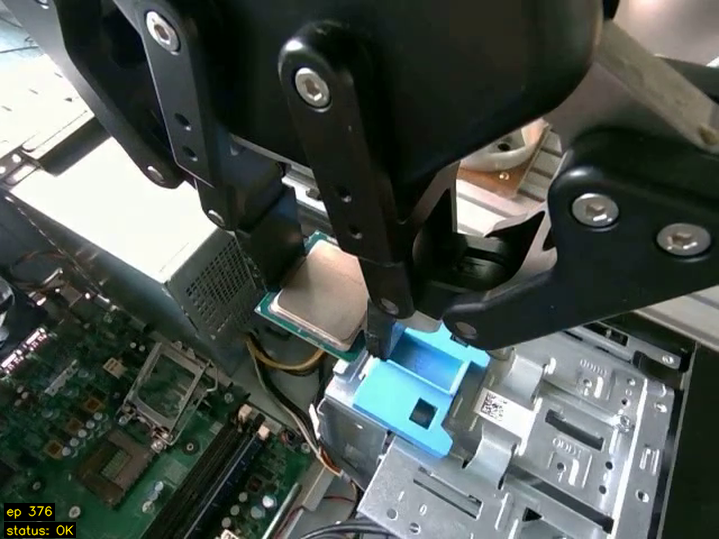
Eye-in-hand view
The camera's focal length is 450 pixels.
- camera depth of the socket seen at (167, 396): 345 mm
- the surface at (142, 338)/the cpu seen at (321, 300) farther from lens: the surface at (142, 338)
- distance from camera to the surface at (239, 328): 341 mm
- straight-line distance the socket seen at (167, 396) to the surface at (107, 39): 308 mm
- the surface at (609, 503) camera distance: 180 mm
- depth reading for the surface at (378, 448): 235 mm
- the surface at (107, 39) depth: 91 mm
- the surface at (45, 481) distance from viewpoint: 311 mm
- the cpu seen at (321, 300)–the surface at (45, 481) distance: 296 mm
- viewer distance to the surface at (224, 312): 309 mm
